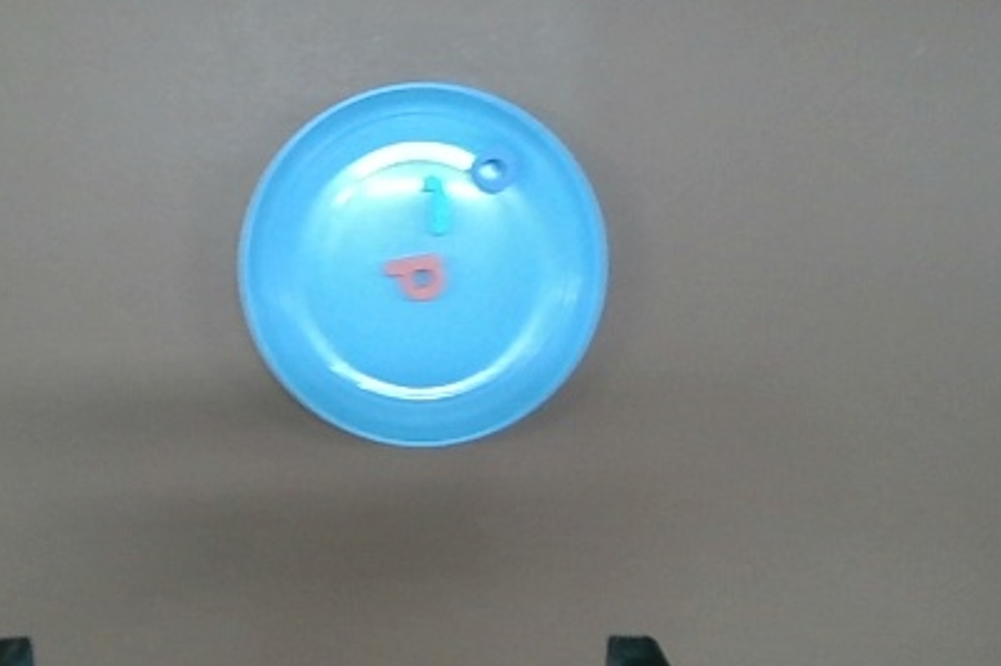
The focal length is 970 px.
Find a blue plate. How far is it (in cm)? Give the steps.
Location: (423, 233)
Opposite edges: (240, 264), (605, 264)
Apparent span = 605 - 240 = 365 px
Physical span ≈ 19.8 cm
Distance = focal length × physical span / apparent span = 970 × 19.8 / 365 = 52.6 cm
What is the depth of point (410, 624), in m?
0.561
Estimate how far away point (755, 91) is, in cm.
54.8
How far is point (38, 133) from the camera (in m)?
0.533
